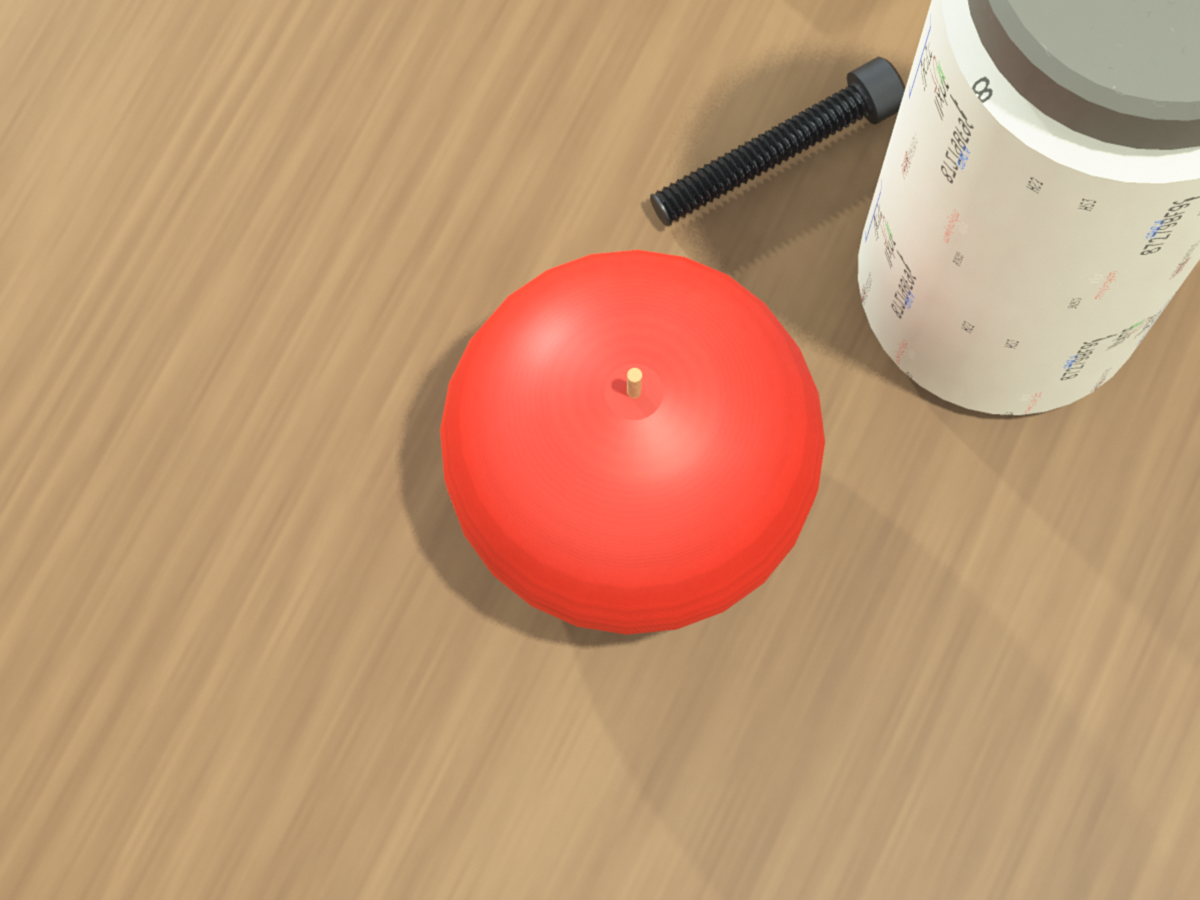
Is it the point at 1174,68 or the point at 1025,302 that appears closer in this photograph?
the point at 1174,68

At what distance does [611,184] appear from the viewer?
494 mm

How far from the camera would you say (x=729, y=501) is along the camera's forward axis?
0.414 metres

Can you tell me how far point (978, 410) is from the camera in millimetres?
474

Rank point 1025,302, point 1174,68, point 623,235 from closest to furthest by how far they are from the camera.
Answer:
point 1174,68
point 1025,302
point 623,235

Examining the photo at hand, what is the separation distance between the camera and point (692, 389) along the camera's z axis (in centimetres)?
41.3

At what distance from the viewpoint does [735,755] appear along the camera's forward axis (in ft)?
1.515

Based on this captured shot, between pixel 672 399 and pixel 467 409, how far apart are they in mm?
39

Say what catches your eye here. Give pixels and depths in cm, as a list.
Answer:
- bolt (790,137): 48.7 cm

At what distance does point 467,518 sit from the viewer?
0.431 metres

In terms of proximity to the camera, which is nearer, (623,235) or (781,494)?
(781,494)

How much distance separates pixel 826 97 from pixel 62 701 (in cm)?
20.0

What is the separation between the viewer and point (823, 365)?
1.584 ft

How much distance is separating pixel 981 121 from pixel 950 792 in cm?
15.5

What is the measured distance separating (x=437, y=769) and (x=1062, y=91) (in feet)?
0.642

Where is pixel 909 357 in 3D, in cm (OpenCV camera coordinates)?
(6.2, -1.9, 46.7)

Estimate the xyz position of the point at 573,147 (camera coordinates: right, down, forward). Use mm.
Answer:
(-6, -64, 496)

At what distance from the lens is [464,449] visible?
42.5 centimetres
